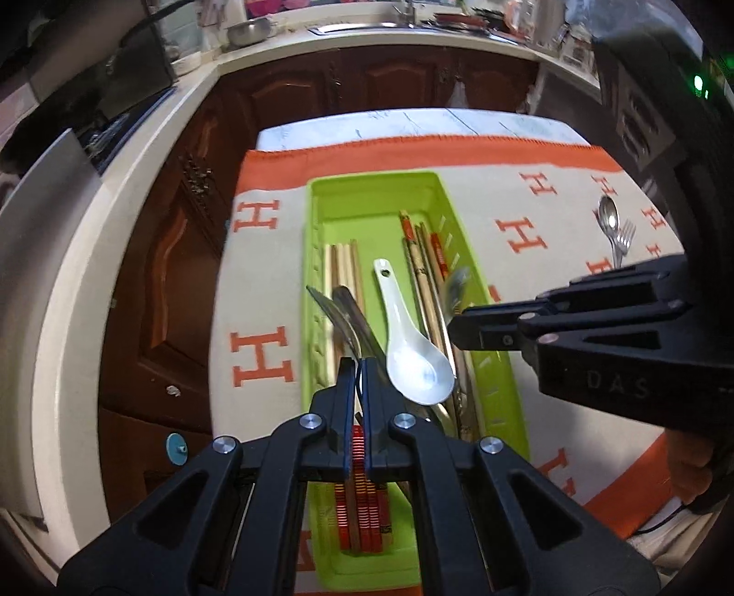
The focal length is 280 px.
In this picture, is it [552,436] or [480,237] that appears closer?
[552,436]

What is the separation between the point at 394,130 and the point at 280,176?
0.190 metres

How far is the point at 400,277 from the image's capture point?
0.227m

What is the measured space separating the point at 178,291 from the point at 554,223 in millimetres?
470

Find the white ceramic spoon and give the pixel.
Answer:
(413, 353)

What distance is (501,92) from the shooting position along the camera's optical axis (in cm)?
76.0

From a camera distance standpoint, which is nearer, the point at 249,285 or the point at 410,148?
the point at 249,285

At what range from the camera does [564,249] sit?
0.239 meters

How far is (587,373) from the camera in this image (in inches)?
1.98

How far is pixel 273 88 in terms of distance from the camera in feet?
2.056

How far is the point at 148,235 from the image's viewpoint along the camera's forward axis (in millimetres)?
262

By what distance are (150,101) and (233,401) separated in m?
0.660

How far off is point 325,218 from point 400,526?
258 mm

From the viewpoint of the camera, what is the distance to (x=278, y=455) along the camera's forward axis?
0.207ft

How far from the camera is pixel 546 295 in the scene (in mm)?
115

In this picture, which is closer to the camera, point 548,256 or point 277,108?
point 548,256

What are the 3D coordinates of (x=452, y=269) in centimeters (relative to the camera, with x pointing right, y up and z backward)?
(7.2, 1.5, -21.4)

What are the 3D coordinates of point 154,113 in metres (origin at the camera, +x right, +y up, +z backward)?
(-0.365, 0.313, -0.329)
